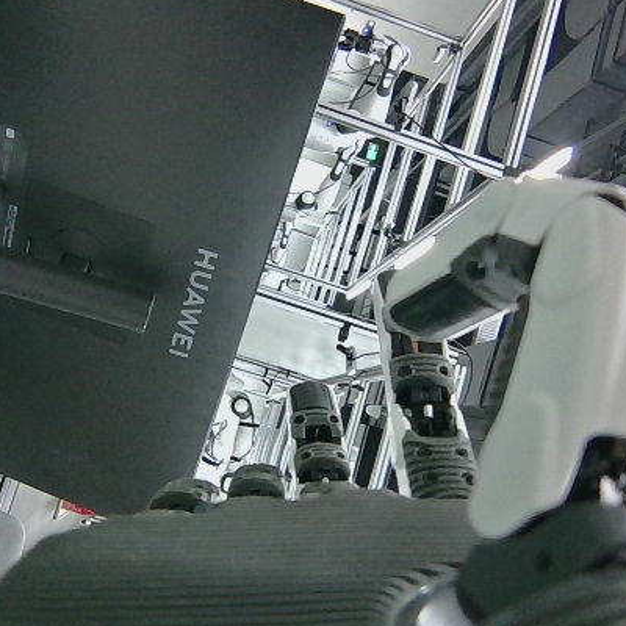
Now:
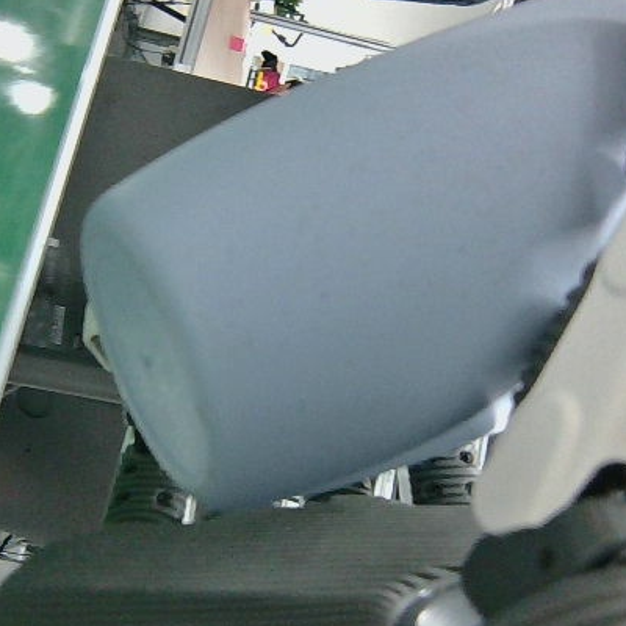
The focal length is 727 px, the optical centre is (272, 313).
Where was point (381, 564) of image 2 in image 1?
on the gripper
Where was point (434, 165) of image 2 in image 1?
out of view
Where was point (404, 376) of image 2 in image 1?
out of view
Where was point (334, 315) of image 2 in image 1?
out of view
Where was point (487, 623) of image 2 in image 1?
on the gripper
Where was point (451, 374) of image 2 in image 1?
out of view
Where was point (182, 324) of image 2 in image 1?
out of view
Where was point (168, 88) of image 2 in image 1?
out of view
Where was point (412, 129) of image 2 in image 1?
out of view
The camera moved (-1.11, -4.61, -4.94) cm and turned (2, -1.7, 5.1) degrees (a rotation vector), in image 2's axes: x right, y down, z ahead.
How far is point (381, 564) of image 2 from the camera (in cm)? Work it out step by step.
In image 1: it moves with the camera, so can't triangulate
Depth ≈ 8.2 cm
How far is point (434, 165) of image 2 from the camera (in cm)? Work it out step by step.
In image 1: out of view, so can't triangulate
Depth ≈ 9.4 cm
